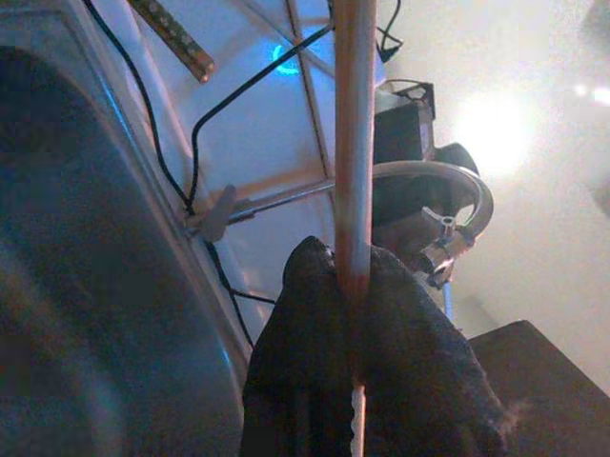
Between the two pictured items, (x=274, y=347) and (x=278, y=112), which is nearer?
(x=274, y=347)

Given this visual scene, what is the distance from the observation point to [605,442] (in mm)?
410

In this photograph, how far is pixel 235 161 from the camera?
0.47 metres

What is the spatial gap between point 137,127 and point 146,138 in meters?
0.02

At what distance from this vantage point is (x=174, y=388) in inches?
19.12

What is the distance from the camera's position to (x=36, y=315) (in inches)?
16.15

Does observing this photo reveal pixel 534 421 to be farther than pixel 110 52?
Yes

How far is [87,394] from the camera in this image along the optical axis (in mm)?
461

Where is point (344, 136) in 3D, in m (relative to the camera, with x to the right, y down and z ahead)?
(0.008, -0.018, 0.077)

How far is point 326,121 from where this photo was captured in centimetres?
46.5

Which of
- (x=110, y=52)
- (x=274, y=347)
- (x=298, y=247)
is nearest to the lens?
(x=274, y=347)

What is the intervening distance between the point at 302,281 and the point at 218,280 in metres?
0.49

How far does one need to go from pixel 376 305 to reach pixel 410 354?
13 mm

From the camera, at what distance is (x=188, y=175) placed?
0.47 m

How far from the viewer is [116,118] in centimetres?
35.1

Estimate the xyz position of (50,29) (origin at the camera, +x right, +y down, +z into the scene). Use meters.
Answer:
(-0.179, -0.141, 0.271)

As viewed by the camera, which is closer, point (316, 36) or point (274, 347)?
point (274, 347)

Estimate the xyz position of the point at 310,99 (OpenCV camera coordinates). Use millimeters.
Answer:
(7, -152, 452)

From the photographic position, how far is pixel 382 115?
0.57 metres

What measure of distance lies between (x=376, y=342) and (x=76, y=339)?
1.577ft

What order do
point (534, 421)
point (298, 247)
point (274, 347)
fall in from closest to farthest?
point (274, 347) → point (298, 247) → point (534, 421)

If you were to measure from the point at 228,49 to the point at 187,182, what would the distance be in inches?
6.25
